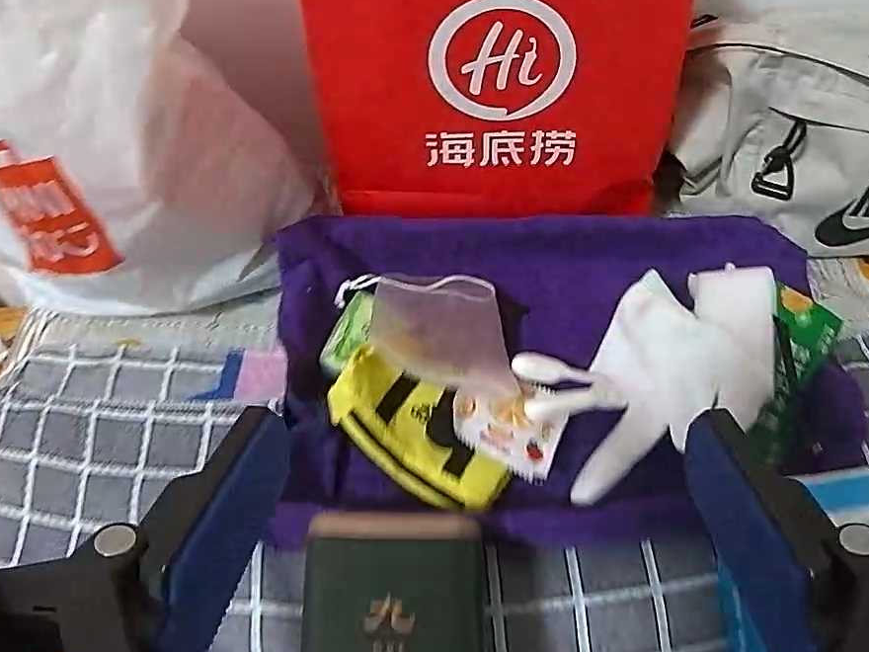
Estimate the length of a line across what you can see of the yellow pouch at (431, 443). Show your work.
Actual size ≈ 10.4 cm
Endpoints: (346, 364), (493, 500)
Size in the image = √((493 − 346)² + (500 − 364)²) = 200 px
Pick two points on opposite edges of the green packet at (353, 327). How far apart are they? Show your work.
Actual size ≈ 5.6 cm
Endpoints: (328, 373), (372, 295)
Size in the image = √((372 − 328)² + (373 − 295)²) = 90 px
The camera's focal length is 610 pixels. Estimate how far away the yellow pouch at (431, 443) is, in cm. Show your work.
Distance = focal length × actual size / size in the image = 610 × 10.4 / 200 = 31.7 cm
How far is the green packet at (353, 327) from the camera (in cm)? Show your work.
Distance = focal length × actual size / size in the image = 610 × 5.6 / 90 = 38.0 cm
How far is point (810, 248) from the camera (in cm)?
43.7
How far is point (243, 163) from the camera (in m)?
0.350
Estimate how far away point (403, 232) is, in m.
0.413
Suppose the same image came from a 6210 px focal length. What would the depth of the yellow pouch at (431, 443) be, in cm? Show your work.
Distance = focal length × actual size / size in the image = 6210 × 10.4 / 200 = 322.9 cm
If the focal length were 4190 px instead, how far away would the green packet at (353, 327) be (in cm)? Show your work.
Distance = focal length × actual size / size in the image = 4190 × 5.6 / 90 = 260.7 cm
